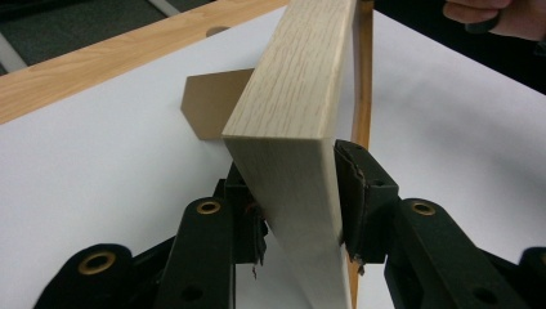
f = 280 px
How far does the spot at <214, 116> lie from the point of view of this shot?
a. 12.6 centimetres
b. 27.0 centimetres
b
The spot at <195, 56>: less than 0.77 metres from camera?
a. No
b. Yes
b
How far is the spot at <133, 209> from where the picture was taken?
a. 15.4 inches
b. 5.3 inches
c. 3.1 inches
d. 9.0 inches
d
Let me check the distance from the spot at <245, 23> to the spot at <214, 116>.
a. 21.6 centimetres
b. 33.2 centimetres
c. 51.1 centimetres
a
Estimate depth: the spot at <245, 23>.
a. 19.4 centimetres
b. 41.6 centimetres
b
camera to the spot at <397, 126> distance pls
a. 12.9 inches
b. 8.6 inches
a
